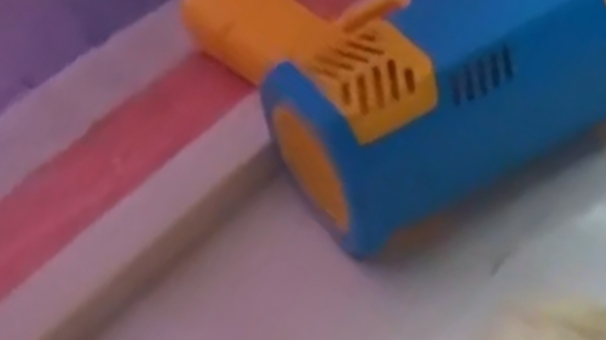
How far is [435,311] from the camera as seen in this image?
1.393 feet

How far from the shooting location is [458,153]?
1.364 feet

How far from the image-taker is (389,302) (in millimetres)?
431

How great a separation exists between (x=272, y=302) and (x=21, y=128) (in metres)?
0.138

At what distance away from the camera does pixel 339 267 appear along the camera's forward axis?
445mm

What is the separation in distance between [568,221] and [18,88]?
0.252m

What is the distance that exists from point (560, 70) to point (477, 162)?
48mm

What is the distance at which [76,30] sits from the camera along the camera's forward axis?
0.540 m

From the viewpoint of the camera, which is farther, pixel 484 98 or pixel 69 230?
pixel 69 230

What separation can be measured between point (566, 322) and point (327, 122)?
0.368ft

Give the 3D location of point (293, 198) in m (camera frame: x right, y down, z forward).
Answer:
(-0.004, 0.012, 0.463)

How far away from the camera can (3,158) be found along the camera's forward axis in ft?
1.571

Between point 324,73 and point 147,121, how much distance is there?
0.102 metres

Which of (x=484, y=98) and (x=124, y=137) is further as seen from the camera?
(x=124, y=137)

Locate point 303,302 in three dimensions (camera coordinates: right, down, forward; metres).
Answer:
(0.000, 0.051, 0.434)

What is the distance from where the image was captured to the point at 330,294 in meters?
0.436

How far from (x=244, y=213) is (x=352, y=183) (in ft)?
0.220

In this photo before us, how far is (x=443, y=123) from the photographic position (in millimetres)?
407

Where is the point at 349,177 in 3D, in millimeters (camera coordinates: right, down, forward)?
(17, 3, 409)

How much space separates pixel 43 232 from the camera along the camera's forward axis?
17.92 inches
